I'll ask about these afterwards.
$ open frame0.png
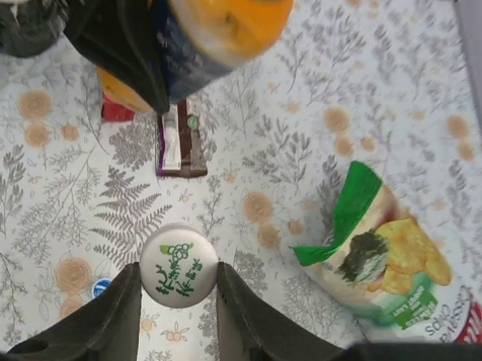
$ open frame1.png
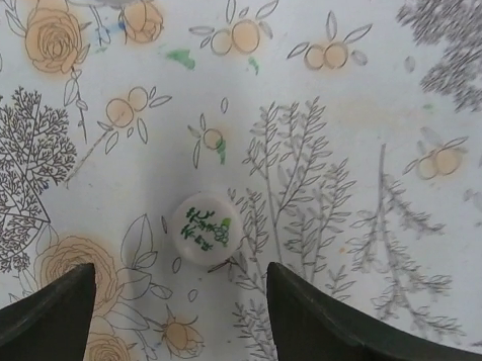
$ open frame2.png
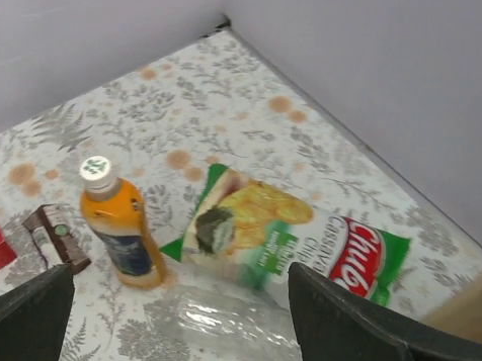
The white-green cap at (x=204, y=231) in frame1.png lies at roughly 0.171 metres from the camera.
